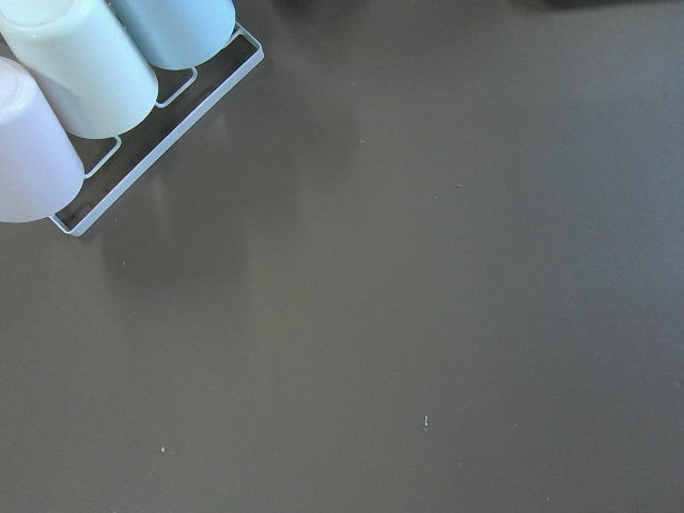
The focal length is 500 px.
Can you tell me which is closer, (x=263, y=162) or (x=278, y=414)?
(x=278, y=414)

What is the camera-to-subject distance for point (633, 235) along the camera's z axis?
0.411m

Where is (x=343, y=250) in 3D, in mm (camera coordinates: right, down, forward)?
(1, -7, 414)

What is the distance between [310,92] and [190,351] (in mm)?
243

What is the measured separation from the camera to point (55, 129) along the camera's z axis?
0.312 meters

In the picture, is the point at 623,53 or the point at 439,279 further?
the point at 623,53

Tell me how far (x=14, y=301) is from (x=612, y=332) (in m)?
0.491

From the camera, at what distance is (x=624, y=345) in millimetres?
398

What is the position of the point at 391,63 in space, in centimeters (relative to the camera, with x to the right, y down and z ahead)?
(4.3, -17.3, 43.8)

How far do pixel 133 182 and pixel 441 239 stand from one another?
0.267 meters

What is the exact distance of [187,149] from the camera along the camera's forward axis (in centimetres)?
43.1

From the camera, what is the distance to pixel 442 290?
0.407 m

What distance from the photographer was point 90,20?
0.286m

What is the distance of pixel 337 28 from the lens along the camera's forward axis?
1.459ft

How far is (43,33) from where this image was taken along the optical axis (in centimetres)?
27.7

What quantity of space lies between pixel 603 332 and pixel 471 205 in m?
0.146

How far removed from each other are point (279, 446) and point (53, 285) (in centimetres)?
22.9

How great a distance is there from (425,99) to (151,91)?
224 millimetres

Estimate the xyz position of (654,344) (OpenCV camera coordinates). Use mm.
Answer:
(250, 68, 397)

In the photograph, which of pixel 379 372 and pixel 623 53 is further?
pixel 623 53

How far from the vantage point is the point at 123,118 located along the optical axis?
0.337 m
